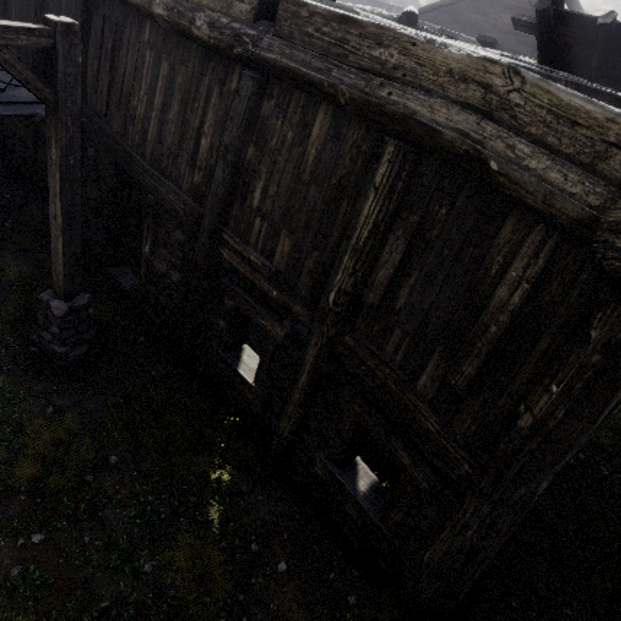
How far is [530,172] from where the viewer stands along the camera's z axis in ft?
12.5

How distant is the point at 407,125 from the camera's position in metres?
4.41

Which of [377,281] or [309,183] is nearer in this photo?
[377,281]

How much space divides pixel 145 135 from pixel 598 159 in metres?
6.57

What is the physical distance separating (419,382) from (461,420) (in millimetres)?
534

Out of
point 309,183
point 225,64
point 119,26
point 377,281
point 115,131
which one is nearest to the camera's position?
point 377,281

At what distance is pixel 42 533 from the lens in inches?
197

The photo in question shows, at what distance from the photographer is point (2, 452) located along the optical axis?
5.53 metres

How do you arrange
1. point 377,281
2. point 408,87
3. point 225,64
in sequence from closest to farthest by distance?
point 408,87
point 377,281
point 225,64

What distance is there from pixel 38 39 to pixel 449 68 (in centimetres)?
410

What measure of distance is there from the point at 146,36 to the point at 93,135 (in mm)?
2504

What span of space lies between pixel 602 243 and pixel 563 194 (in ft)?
1.50

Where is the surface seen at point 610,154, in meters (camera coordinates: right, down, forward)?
(2.10, -1.11, 3.50)

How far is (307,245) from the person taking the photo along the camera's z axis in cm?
565

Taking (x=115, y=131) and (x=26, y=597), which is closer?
(x=26, y=597)

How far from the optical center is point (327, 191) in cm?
527

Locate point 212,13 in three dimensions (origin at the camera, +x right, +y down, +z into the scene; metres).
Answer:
(-1.32, -3.88, 5.95)

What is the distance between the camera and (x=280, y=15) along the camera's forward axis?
17.3 feet

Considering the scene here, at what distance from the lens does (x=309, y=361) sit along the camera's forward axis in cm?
582

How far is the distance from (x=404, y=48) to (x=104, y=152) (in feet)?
21.2

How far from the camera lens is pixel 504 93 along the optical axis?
12.8 ft

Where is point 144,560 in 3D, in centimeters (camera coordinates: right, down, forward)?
(-190, 283, 508)
